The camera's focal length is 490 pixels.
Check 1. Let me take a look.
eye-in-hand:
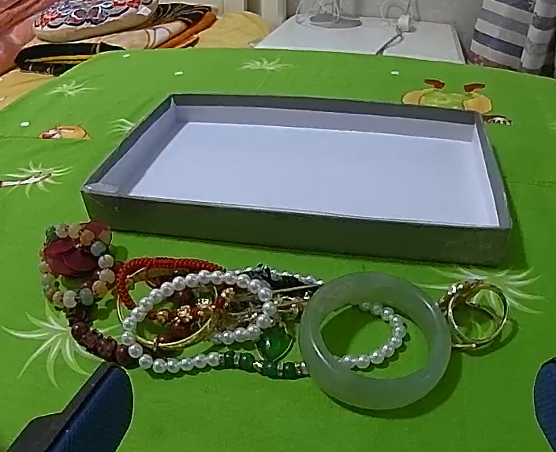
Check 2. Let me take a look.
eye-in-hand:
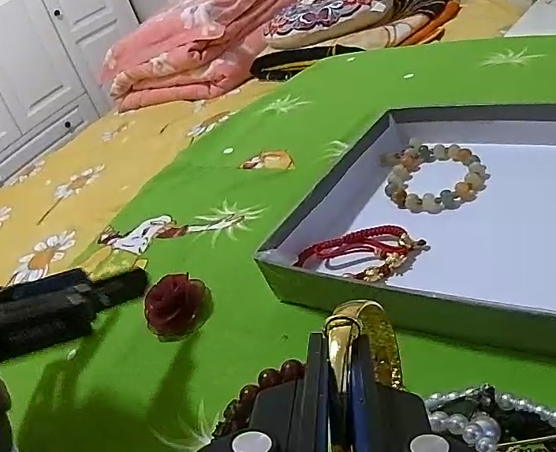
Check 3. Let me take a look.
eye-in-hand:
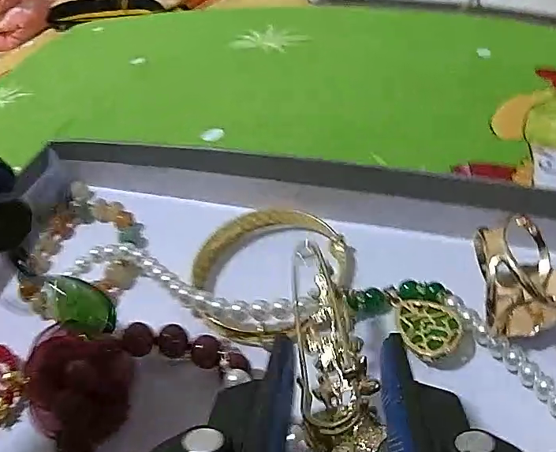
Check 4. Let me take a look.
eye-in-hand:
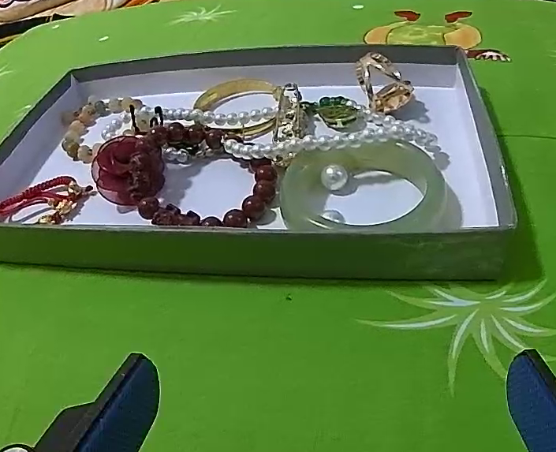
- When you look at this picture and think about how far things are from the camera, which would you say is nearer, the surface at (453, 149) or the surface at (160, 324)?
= surface at (160, 324)
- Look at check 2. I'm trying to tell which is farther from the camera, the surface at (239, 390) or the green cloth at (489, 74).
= green cloth at (489, 74)
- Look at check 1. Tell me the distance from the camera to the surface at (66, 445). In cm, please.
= 8.2
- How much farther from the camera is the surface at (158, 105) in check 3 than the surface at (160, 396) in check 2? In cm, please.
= 6.1
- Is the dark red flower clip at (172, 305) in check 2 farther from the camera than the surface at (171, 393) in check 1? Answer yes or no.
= Yes.
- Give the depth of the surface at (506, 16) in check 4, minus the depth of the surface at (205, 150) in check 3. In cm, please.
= 19.9
